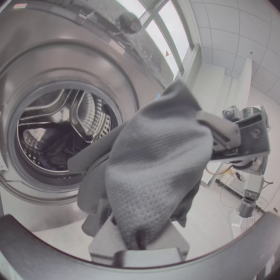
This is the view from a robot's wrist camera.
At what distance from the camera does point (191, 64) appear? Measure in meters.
1.582
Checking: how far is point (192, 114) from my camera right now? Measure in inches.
3.2
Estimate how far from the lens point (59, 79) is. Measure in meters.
0.117
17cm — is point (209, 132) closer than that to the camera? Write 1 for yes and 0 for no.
1
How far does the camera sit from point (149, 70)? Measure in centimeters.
24.2
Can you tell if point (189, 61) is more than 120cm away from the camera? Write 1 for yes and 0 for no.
1
